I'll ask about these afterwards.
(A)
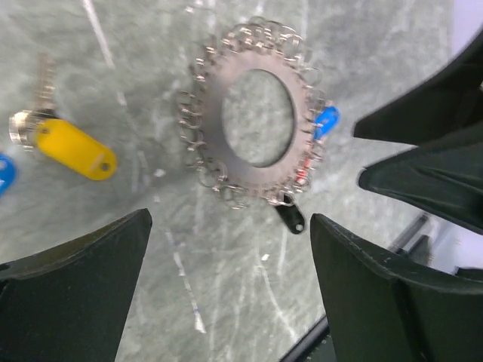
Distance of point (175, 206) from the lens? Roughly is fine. 229mm
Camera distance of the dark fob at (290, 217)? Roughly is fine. 307mm
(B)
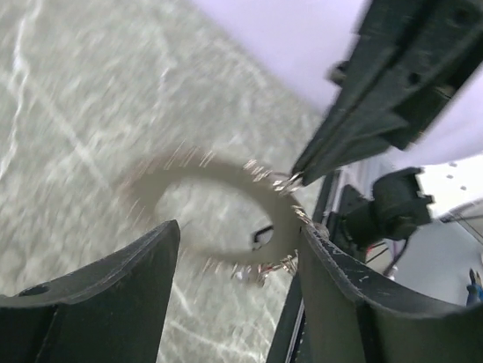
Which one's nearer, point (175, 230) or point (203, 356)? point (175, 230)
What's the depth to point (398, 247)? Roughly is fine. 629mm
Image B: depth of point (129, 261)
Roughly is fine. 98mm
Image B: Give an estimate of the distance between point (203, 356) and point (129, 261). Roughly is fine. 301mm
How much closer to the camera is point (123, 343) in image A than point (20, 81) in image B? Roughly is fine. 185mm
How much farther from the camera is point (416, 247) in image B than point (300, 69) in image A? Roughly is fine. 377mm
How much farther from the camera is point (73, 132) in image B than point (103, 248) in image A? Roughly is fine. 305mm
